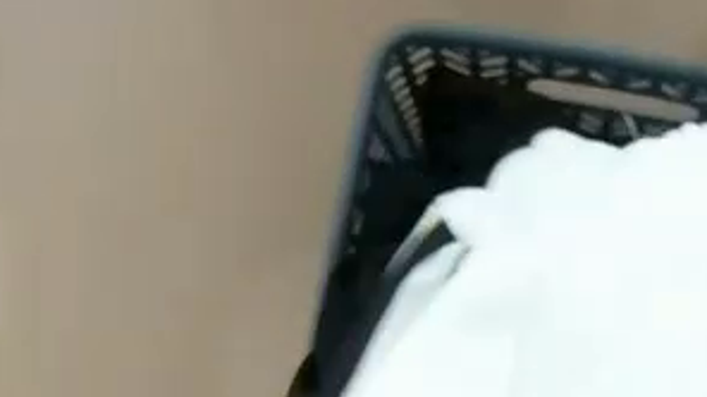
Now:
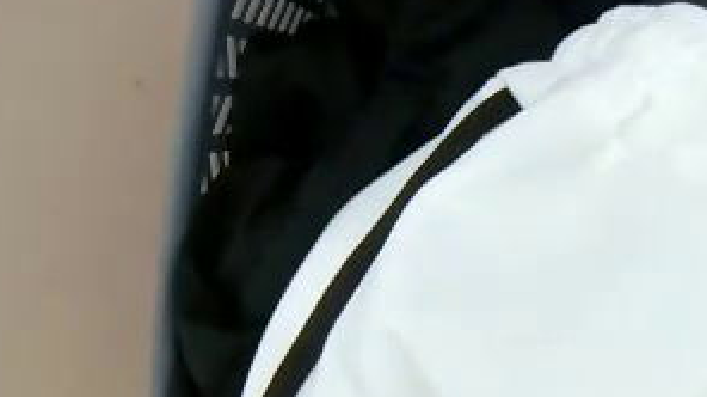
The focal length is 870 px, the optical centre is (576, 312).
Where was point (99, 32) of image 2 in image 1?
[234, 197]
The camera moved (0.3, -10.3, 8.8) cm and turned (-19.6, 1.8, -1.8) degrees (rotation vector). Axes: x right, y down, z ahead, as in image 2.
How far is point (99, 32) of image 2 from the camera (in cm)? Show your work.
Match in image 1: (234, 197)
Lens distortion: too large to triangulate
Depth by eye ≈ 32.9 cm
